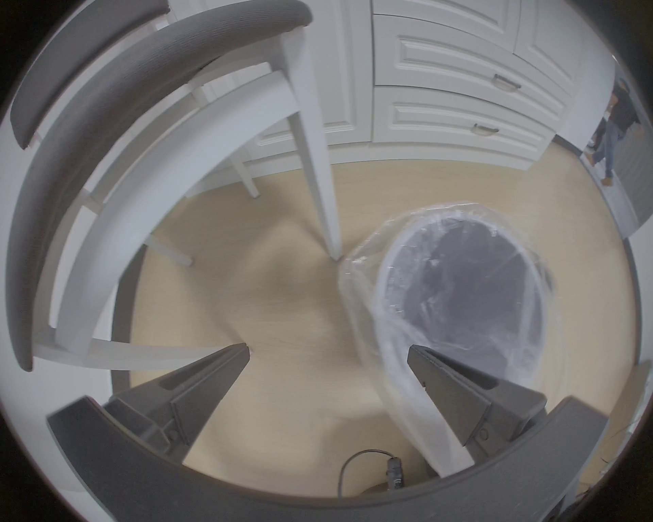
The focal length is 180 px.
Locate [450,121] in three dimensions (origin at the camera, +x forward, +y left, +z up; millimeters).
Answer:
(376, -379, 430)

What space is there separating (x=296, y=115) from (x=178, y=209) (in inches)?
32.37

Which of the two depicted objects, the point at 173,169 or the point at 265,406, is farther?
the point at 265,406

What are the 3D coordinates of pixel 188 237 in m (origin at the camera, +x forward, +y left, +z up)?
(0.555, 0.515, 0.090)

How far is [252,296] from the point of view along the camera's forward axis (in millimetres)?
436

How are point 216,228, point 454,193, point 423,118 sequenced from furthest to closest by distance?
point 216,228, point 454,193, point 423,118

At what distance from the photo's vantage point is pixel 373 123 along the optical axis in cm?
42.1

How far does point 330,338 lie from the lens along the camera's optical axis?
37.3 centimetres

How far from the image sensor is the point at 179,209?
0.633 meters

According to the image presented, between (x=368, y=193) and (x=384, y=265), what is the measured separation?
0.404 m

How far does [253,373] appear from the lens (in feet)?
1.179

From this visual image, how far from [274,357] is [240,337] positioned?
10.3cm

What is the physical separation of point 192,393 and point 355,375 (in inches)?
14.46

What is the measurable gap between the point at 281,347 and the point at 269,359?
0.041 meters

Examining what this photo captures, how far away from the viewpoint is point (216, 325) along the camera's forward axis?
41.7 centimetres

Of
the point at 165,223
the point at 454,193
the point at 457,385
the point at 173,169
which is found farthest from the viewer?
the point at 165,223

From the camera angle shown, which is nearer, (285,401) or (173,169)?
(173,169)

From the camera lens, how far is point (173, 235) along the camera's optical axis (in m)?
0.578

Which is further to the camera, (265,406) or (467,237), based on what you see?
(265,406)

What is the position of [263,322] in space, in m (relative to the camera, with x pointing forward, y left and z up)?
(0.407, 0.156, -0.149)

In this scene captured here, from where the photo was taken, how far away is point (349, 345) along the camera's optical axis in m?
0.362

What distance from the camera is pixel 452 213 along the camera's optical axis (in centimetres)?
18.2

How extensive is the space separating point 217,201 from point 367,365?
73.6cm
